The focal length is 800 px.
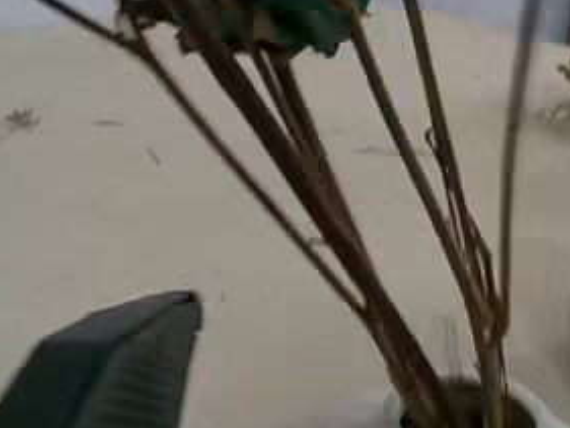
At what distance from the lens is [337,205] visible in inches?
4.60

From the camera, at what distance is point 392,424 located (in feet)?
0.36

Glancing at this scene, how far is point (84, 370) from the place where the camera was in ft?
0.25

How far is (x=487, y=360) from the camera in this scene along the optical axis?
112 mm

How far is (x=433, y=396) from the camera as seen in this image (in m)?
0.11

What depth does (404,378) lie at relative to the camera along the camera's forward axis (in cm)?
11.0

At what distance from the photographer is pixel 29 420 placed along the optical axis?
69mm

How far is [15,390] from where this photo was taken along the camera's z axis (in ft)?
0.24
